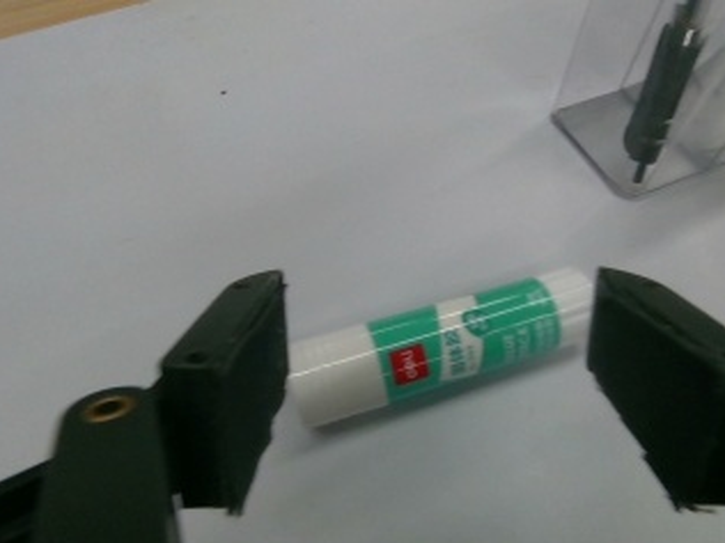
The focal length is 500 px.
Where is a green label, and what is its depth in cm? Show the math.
Location: (473, 335)
Edges: (379, 362), (556, 313)
Size in the image = √((556 - 379)² + (362 - 313)²) = 184 px
True size ≈ 5.6 cm
Distance = focal length × true size / size in the image = 500 × 5.6 / 184 = 15.2 cm
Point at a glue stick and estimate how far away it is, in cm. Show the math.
Location: (375, 363)
Edges: (432, 306), (453, 380)
Size in the image = √((453 - 432)² + (380 - 306)²) = 77 px
True size ≈ 2.3 cm
Distance = focal length × true size / size in the image = 500 × 2.3 / 77 = 14.9 cm
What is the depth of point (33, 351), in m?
0.168
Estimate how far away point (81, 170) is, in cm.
21.0
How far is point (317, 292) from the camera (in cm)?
18.2
